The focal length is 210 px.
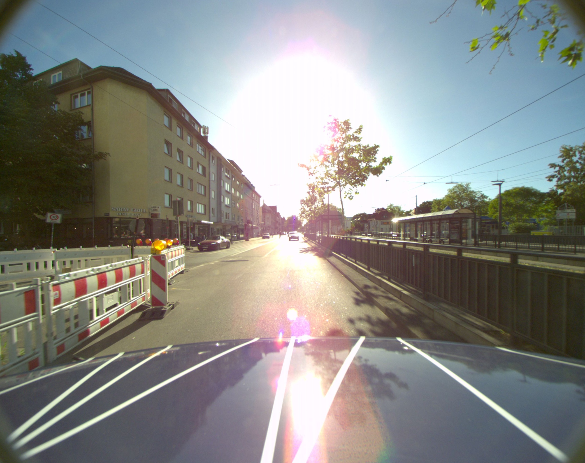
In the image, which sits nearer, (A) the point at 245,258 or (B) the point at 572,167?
(A) the point at 245,258

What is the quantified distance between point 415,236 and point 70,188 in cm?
3352

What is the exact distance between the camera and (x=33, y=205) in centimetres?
1483

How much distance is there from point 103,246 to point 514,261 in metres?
28.0

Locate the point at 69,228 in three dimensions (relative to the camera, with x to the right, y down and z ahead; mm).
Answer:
(-20427, -458, 18735)

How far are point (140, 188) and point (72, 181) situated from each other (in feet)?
13.0

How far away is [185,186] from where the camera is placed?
24299mm

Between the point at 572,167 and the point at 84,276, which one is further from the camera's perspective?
the point at 572,167

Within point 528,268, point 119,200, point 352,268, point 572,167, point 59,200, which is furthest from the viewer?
point 572,167

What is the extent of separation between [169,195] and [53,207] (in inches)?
334

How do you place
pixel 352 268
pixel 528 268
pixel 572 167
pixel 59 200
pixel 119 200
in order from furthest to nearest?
pixel 572 167 > pixel 119 200 > pixel 59 200 > pixel 528 268 > pixel 352 268

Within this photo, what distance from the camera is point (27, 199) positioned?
43.4 feet

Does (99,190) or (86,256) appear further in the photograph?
(99,190)

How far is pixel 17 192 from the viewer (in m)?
13.2

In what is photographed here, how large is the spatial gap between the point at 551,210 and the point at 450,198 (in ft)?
136

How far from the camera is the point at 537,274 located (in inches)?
297

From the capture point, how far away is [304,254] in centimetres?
1483

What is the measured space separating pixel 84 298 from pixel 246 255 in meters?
12.1

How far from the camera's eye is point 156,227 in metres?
19.3

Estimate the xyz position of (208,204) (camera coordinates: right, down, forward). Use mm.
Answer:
(-12565, -4270, 30472)

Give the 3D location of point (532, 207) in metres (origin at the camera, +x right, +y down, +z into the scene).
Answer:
(47.39, -5.24, 40.77)

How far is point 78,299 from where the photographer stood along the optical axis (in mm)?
2946

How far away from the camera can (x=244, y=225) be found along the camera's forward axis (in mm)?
45078
